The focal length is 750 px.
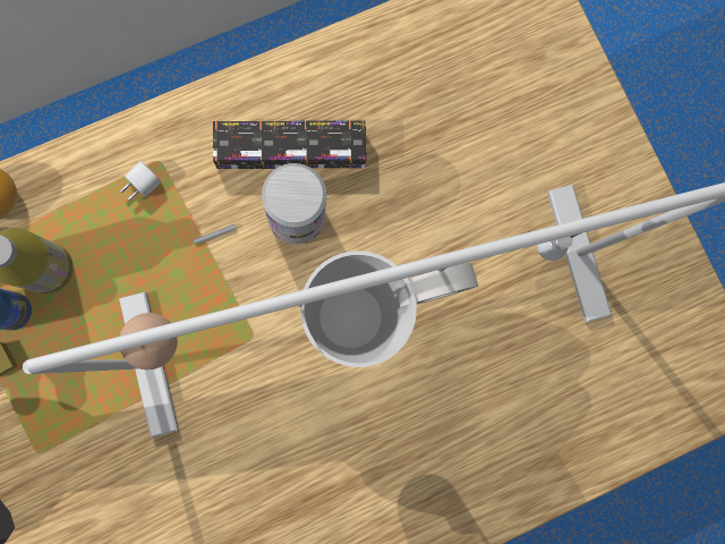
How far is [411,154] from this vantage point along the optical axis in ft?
2.922

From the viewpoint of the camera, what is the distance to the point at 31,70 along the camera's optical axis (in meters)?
1.365

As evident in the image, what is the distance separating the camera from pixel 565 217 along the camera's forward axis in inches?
34.69

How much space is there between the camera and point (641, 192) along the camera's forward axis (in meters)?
0.905

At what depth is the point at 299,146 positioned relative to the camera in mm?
844

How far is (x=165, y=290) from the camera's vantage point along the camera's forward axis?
851 millimetres

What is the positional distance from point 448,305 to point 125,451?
402mm

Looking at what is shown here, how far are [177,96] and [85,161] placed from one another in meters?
0.131

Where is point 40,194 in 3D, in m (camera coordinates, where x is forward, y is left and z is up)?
(0.855, 0.373, 0.090)

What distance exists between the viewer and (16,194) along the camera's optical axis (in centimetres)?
82.7

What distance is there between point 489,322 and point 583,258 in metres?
0.133

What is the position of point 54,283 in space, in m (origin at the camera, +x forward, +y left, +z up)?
(0.812, 0.338, -0.013)

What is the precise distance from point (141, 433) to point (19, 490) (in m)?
0.144

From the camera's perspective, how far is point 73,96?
4.991 feet

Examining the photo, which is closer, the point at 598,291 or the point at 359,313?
the point at 359,313
